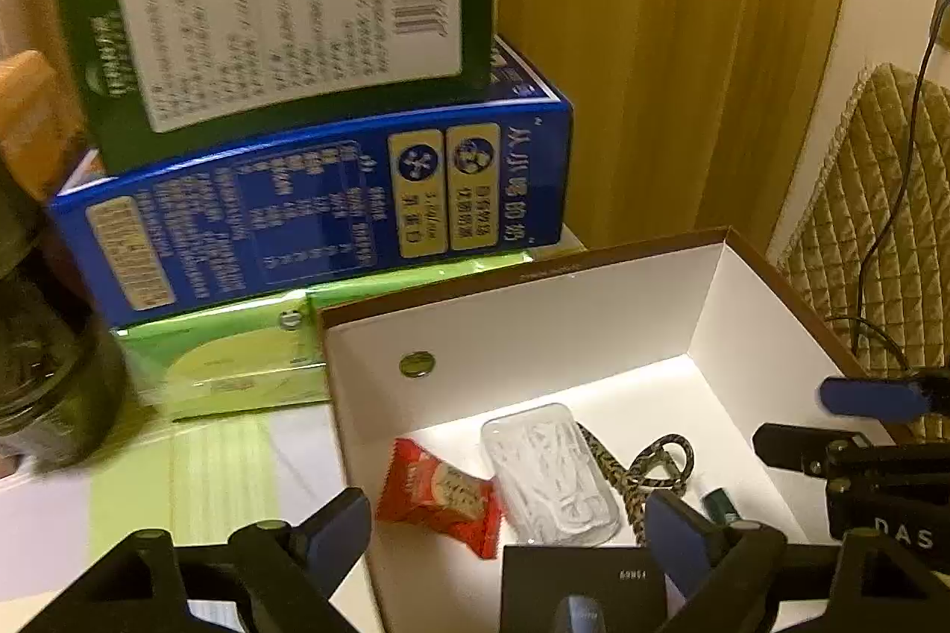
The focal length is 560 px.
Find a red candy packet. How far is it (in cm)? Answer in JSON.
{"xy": [441, 496], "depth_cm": 28.0}
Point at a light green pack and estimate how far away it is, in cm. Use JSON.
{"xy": [236, 365], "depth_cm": 31.2}
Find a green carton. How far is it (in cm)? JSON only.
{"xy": [281, 15], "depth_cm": 19.0}
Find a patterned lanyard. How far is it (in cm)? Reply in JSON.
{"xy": [650, 466], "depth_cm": 32.8}
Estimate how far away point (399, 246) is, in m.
0.295
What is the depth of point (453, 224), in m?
0.293
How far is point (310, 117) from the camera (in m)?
0.232
